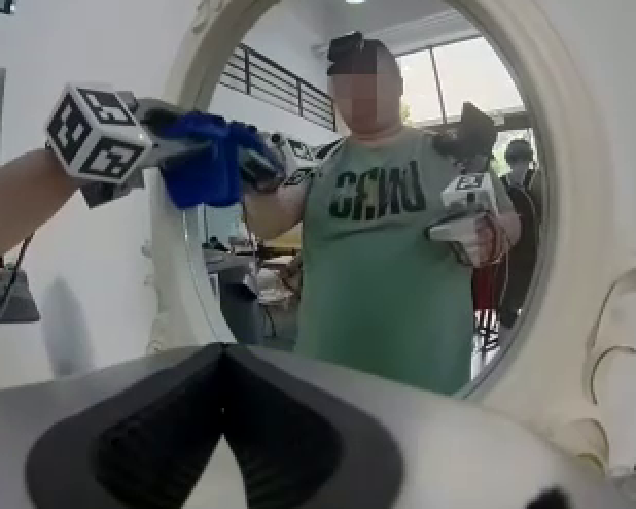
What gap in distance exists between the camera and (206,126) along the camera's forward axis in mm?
337

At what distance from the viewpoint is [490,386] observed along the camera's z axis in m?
0.26

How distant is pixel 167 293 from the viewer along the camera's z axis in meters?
0.42

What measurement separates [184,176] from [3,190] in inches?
8.67

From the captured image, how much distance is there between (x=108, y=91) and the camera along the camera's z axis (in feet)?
0.76

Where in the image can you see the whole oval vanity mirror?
(425, 110)

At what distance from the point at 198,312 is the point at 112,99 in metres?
0.30

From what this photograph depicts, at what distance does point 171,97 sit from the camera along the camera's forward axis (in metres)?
0.36

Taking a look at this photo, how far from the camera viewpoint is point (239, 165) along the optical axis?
391mm

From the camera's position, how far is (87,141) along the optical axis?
20.4cm

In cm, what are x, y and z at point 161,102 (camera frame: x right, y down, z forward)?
(-18.6, -18.7, 31.9)

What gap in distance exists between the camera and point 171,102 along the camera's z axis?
14.16 inches

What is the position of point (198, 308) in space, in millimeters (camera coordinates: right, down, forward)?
(-165, 81, 424)
